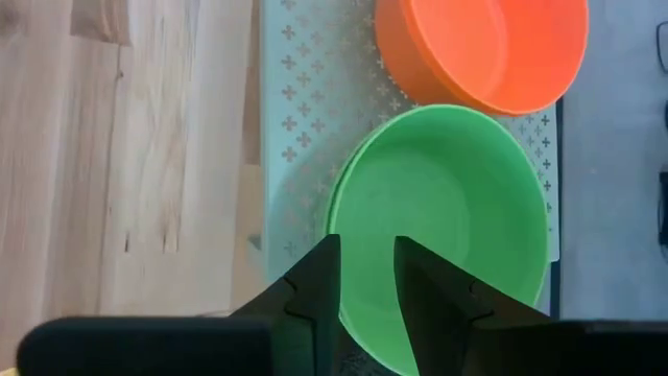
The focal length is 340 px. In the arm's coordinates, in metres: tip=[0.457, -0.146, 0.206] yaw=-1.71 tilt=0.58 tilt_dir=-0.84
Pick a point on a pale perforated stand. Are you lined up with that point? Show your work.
Pale perforated stand: pixel (297, 115)
Going straight down, the gripper lands at: (302, 236)
Error right in the image: about -0.004 m
Error up in the image: about 0.063 m
Image right, in the arm's axes = (cos(yaw), sin(yaw)) = (cos(-1.71), sin(-1.71)) = (-0.139, -0.990)
Image up, in the arm's axes = (-sin(yaw), cos(yaw)) = (0.990, -0.139)
Move = error right * image right + error up * image up = -0.004 * (-0.139, -0.990) + 0.063 * (0.990, -0.139) = (0.063, -0.005) m
Target = tip + move = (0.457, -0.146) + (0.063, -0.005) = (0.520, -0.151) m
Length of the move = sqrt(0.063^2 + (-0.005)^2) = 0.063 m
Lined up (within 0.02 m)? 0.063 >= 0.02, so no
